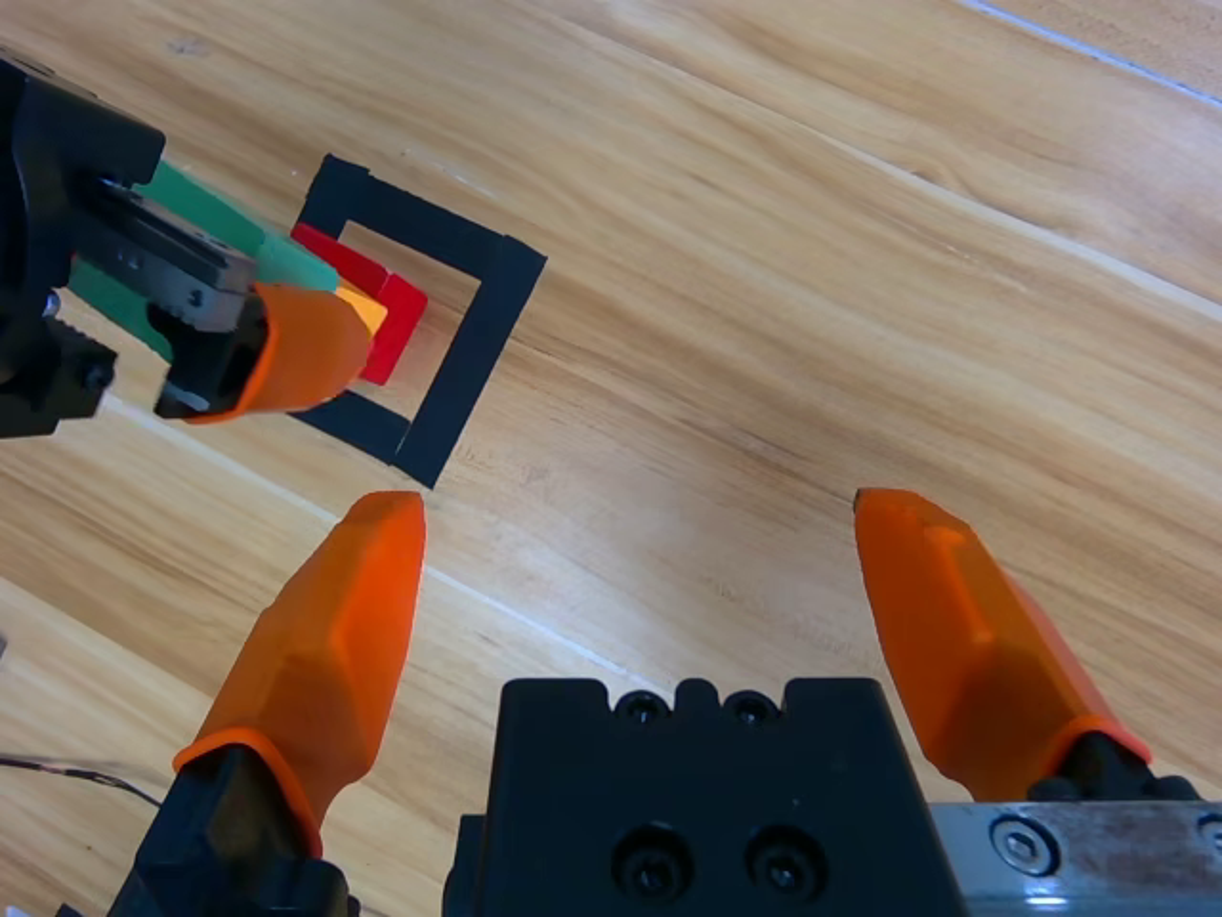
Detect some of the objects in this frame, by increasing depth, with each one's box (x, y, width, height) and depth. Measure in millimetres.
- yellow block: [336, 281, 52, 55]; 249 mm
- red block: [290, 224, 138, 162]; 280 mm
- black tape square: [294, 155, 252, 332]; 296 mm

